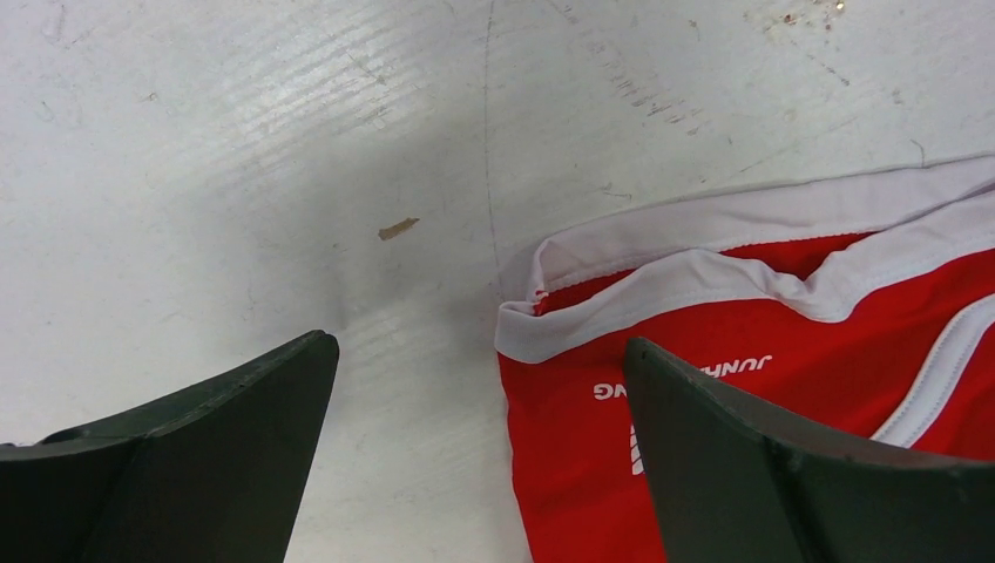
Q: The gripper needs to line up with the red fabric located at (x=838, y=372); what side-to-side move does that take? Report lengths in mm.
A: Best guess: 124 millimeters to the right.
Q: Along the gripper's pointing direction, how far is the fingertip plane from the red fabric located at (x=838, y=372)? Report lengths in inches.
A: Roughly 0.3 inches.
